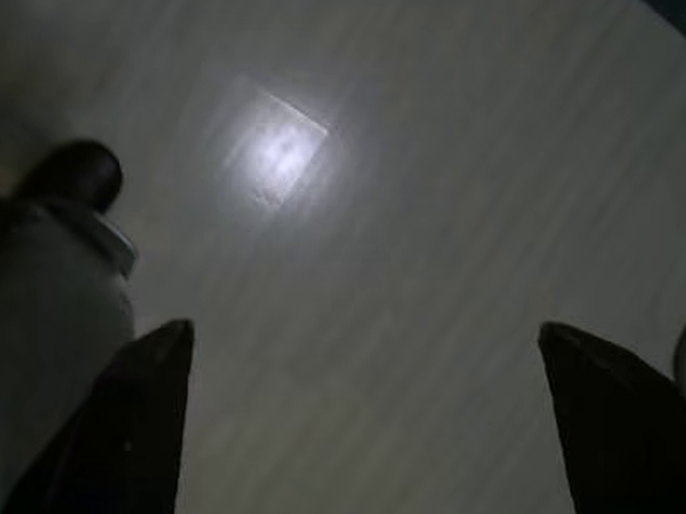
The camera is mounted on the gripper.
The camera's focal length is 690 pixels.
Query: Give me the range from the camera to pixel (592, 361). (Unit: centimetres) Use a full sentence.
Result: In camera coordinates, pixel (592, 361) has a depth of 9.7 centimeters.
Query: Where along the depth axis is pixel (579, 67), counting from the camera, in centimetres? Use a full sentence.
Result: From where the picture was taken, pixel (579, 67) is about 68.3 centimeters away.
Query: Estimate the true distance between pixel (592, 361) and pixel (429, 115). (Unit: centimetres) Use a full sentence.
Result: Pixel (429, 115) lies at a distance from pixel (592, 361) of about 58.5 centimeters.
